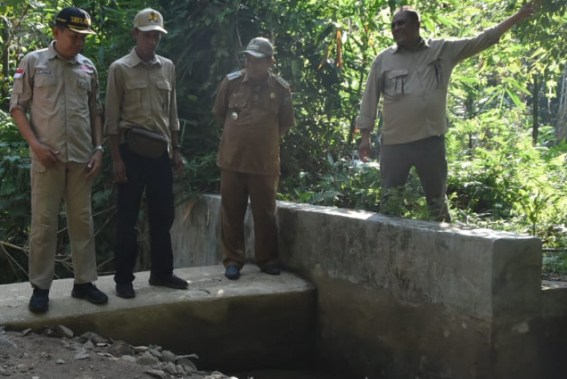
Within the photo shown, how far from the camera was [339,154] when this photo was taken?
761 centimetres

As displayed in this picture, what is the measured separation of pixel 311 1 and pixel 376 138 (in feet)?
5.54

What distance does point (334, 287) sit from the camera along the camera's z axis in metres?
5.44

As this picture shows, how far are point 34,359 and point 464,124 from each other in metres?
5.83

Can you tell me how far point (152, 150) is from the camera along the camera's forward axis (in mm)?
4980

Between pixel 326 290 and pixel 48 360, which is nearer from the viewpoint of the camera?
pixel 48 360

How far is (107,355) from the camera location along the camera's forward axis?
4.28m

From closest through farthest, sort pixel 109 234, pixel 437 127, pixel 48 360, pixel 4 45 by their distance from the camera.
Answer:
pixel 48 360, pixel 437 127, pixel 109 234, pixel 4 45

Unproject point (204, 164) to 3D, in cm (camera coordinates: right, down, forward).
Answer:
(-71, -22, 681)

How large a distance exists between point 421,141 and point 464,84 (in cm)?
271

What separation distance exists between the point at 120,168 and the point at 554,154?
5.75 m

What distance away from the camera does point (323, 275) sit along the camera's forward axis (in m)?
5.53

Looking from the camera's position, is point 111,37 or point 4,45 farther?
point 4,45

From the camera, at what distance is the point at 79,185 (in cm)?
456

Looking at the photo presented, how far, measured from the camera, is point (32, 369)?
12.8ft

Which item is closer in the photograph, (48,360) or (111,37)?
(48,360)

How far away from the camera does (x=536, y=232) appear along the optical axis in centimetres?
602

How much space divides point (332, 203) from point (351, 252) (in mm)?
1216

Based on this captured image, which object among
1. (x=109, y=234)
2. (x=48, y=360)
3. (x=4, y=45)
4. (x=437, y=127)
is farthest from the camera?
(x=4, y=45)

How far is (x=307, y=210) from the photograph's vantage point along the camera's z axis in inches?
223

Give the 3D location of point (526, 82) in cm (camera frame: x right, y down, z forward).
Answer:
(233, -103, 776)

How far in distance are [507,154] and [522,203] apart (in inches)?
51.2

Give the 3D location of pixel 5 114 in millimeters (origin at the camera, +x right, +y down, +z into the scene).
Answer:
(-2866, -780, 7618)
